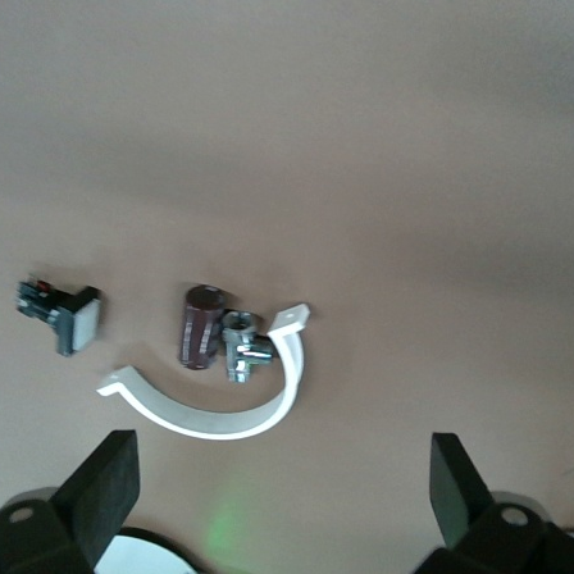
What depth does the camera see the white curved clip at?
430 millimetres

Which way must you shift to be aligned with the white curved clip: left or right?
Left

